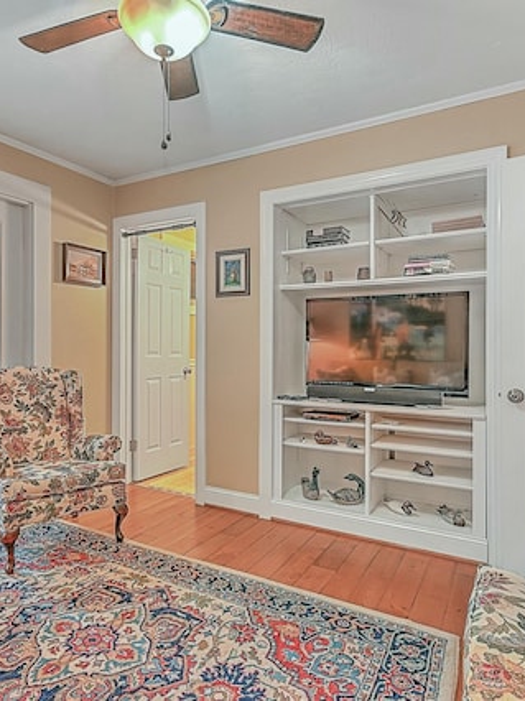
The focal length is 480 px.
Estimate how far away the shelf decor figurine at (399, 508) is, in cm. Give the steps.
Edge pixels: (384, 506), (416, 508)
Physical span ≈ 19.8 cm
Span in the image = √((416 − 384)² + (508 − 506)²) = 32 px
Distance from the camera = focal length × physical span ÷ span in the image = 480 × 19.8 ÷ 32 = 297.0 cm
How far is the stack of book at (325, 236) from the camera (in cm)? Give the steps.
Edge pixels: (304, 239), (350, 233)
Physical span ≈ 29.4 cm
Span in the image = √((350 − 304)² + (239 − 233)²) = 46 px
Distance from the camera = focal length × physical span ÷ span in the image = 480 × 29.4 ÷ 46 = 306.8 cm
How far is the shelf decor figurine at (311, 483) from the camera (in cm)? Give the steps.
Edge pixels: (314, 467), (314, 500)
Physical span ≈ 22.8 cm
Span in the image = 500 − 467 = 33 px
Distance from the camera = focal length × physical span ÷ span in the image = 480 × 22.8 ÷ 33 = 331.6 cm
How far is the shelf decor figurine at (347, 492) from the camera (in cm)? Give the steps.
Edge pixels: (326, 491), (365, 491)
Physical span ≈ 25.5 cm
Span in the image = 365 − 326 = 39 px
Distance from the camera = focal length × physical span ÷ span in the image = 480 × 25.5 ÷ 39 = 313.8 cm
